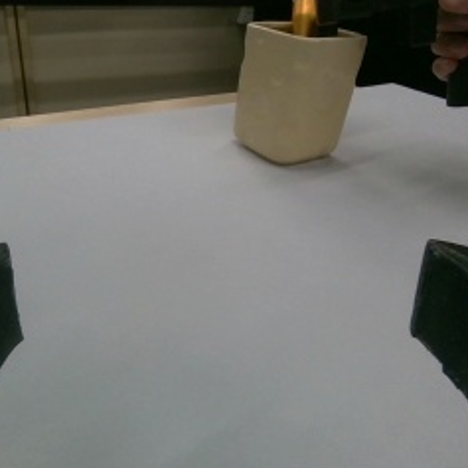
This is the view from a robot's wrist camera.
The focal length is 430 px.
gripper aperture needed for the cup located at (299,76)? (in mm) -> 94mm.
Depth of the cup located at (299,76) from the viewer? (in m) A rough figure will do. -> 0.34m.
